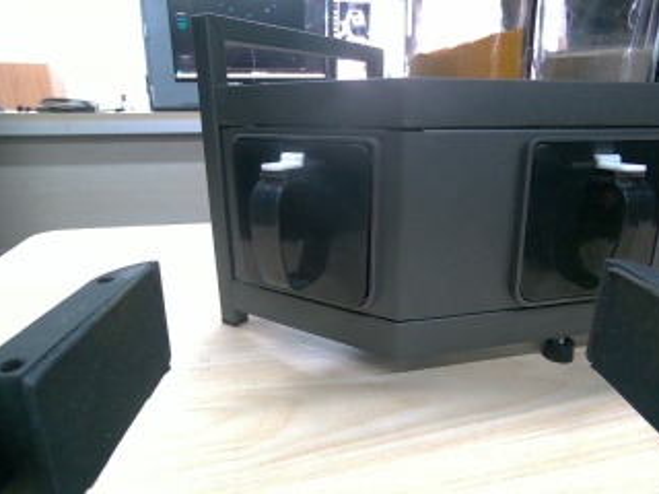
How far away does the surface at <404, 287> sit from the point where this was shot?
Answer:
20.0 centimetres
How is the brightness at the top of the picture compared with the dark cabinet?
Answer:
The top background is bright and partly washed out, while the cabinet looks dark.
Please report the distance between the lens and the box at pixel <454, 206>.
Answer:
19.4 centimetres
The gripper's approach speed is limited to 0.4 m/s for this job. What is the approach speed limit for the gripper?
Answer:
The approach speed limit is 0.4 m/s.
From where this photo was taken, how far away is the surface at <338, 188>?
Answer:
19.8 centimetres
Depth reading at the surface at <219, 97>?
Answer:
22.2 centimetres
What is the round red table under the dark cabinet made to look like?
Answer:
It's not red; it's pale wood grain.
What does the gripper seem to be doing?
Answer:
Approaching a dark cabinet with handled compartments, perhaps to open one.
